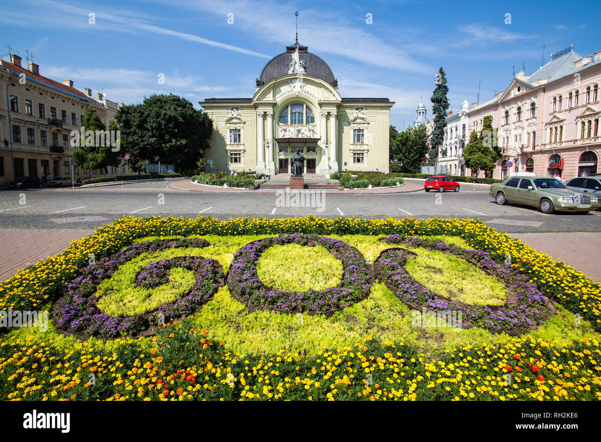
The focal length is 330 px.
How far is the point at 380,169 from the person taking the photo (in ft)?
179

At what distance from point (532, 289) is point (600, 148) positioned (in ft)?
145

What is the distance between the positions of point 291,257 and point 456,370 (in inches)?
180

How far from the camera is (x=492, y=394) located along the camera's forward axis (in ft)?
12.3

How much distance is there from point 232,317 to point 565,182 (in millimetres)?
21936

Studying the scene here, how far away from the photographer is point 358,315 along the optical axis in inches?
227

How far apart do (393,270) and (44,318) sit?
21.7ft

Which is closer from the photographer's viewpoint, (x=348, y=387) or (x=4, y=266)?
(x=348, y=387)

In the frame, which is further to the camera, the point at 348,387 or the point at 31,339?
the point at 31,339

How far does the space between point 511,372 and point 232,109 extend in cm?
5533

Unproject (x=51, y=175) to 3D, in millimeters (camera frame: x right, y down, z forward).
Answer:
(-35009, -6404, 45906)

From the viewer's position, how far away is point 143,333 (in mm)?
5277

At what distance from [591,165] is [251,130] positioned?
45855mm

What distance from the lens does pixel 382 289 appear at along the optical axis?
21.9ft

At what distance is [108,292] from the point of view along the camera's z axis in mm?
6449

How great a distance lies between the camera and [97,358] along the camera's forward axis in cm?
436

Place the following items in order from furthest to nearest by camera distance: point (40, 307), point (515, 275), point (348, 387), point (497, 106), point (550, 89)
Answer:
point (497, 106), point (550, 89), point (515, 275), point (40, 307), point (348, 387)

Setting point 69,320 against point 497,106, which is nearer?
point 69,320

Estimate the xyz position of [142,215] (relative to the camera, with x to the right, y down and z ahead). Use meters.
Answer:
(-7.01, -0.26, 14.50)

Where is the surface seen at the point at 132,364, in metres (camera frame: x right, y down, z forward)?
(-2.25, 1.92, 4.38)

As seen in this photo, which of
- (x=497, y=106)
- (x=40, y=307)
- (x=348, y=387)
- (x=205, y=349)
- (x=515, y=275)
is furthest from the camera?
(x=497, y=106)

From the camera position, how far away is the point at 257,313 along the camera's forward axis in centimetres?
583

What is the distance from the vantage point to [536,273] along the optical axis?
6730mm
